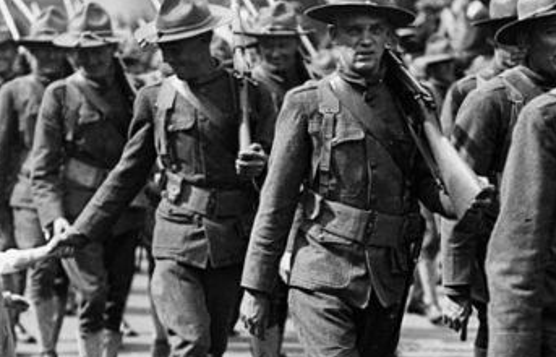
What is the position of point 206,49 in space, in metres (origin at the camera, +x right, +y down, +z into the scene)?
(-0.35, -0.63, 7.13)

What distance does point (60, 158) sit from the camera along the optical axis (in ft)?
28.2

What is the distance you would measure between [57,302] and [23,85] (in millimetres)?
1478

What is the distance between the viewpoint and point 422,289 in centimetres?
1238

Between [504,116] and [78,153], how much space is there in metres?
3.10

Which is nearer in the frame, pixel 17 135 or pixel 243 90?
pixel 243 90

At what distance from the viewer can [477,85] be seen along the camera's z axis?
7.35 meters

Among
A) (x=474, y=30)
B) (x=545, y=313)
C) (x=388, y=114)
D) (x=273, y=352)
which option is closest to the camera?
(x=545, y=313)

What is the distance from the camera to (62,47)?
925 cm

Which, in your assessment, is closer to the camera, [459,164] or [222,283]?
[459,164]

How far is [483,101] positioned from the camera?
6451 millimetres

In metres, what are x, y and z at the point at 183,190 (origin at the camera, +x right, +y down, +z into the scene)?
(-0.46, 0.06, 7.11)

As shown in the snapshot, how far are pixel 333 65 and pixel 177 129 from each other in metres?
5.35

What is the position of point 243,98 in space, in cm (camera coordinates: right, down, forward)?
(-17, -39, 712)

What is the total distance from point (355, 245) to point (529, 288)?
1.23 m

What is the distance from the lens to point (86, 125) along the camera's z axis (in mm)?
8557

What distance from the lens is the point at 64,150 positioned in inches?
340

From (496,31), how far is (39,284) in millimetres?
3833

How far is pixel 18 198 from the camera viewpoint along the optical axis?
31.7 ft

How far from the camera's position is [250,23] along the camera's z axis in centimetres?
1001

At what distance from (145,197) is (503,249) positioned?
500cm

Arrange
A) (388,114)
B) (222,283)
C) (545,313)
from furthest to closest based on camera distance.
(222,283) → (388,114) → (545,313)

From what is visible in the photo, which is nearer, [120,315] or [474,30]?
[120,315]
